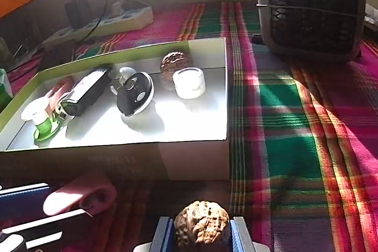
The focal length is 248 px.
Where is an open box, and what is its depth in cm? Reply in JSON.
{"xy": [104, 158], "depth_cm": 14.6}
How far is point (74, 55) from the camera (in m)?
0.35
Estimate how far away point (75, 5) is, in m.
0.38
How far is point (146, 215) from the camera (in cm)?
14.7
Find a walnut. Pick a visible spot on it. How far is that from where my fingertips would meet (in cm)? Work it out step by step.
Where the fingertips would meet: at (201, 230), depth ≈ 12.9 cm
Walnut: at (201, 233), depth ≈ 10.6 cm
Forward = object depth − fingertip depth = 10.6 − 12.9 = -2.3 cm
Right of the fingertips ≈ 0.0 cm
Down from the fingertips ≈ -0.5 cm
Total distance = √(forward² + right² + down²) = √((-2.3)² + 0.0² + (-0.5)²) = 2.4 cm
